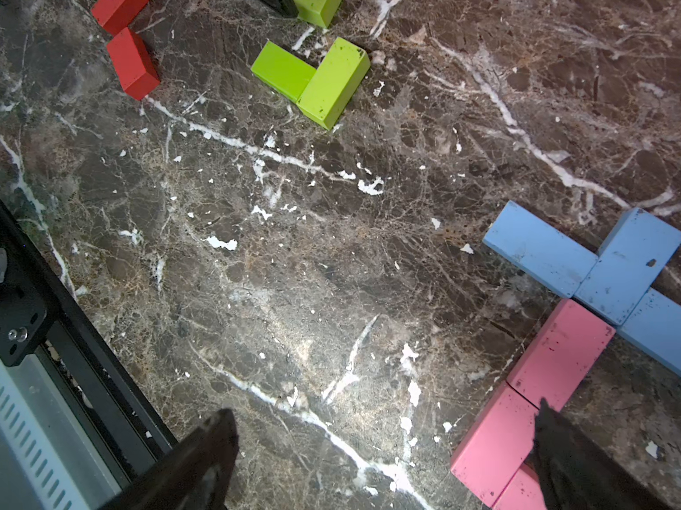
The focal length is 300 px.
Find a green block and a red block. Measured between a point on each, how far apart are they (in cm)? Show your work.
Green block: at (283, 71), depth ≈ 24.2 cm
Red block: at (128, 53), depth ≈ 28.6 cm
Gap in the image plane ≈ 17.0 cm
Depth gap = 28.6 − 24.2 = 4.4 cm
Straight-line distance = √(gap in the image plane² + depth gap²) = √(17.0² + 4.4²) = 17.6 cm
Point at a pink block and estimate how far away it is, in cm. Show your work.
Position in the image: (551, 368)
Opposite edges: (529, 401), (590, 312)
Apparent span = √((590 − 529)² + (401 − 312)²) = 108 px
Actual span ≈ 6.0 cm
Distance from the camera = focal length × actual span ÷ apparent span = 300 × 6.0 ÷ 108 = 16.7 cm
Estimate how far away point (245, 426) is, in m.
0.228
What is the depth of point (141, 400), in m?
0.254
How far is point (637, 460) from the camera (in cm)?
17.0
